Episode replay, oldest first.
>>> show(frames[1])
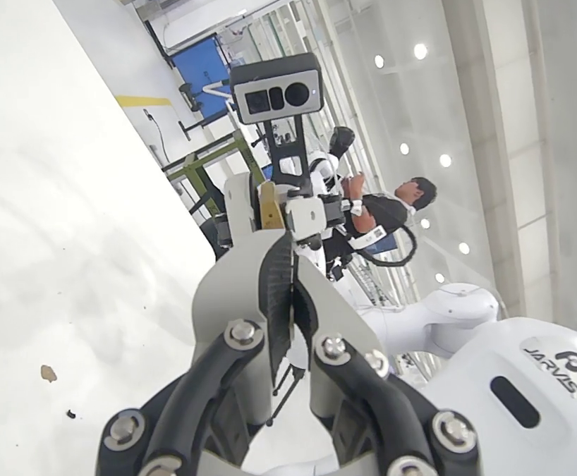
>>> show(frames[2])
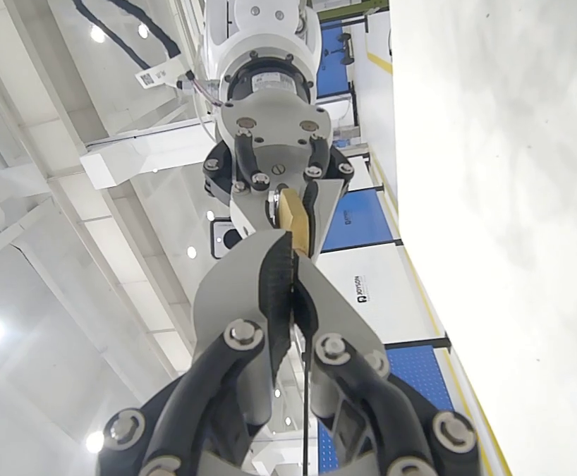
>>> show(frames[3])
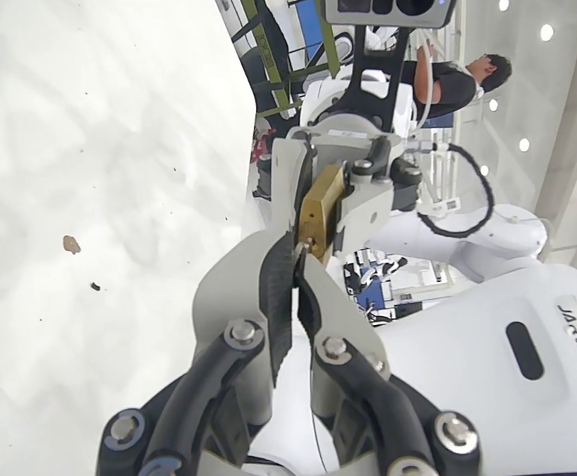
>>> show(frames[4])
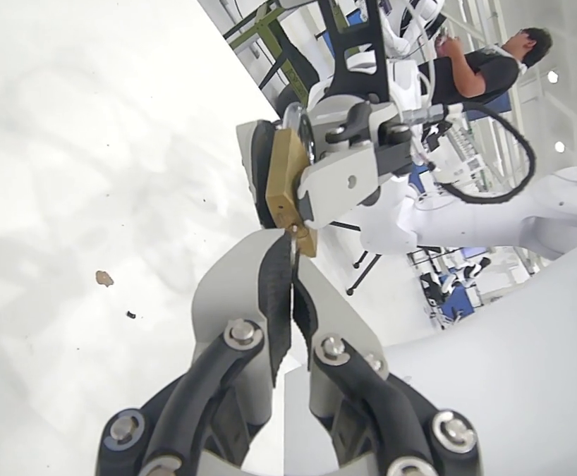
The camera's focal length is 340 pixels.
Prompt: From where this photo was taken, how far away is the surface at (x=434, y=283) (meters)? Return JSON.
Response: {"result_m": 5.3}

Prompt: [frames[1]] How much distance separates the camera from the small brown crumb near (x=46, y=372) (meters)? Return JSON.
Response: {"result_m": 0.2}

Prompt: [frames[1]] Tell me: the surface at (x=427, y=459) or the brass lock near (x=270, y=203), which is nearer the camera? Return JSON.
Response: {"result": "surface at (x=427, y=459)"}

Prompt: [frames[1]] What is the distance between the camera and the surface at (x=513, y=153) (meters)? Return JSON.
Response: {"result_m": 3.6}

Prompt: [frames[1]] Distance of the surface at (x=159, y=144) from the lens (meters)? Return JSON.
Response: {"result_m": 3.3}

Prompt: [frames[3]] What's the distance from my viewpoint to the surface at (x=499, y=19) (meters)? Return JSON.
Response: {"result_m": 4.5}

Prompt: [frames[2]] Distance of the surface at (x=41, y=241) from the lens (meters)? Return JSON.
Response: {"result_m": 3.4}

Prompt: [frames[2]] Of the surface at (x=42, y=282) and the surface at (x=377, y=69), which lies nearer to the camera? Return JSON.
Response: {"result": "surface at (x=42, y=282)"}

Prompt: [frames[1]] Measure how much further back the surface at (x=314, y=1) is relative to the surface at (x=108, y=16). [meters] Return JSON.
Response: {"result_m": 1.5}

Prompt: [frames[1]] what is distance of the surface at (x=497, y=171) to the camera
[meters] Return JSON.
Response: {"result_m": 4.0}

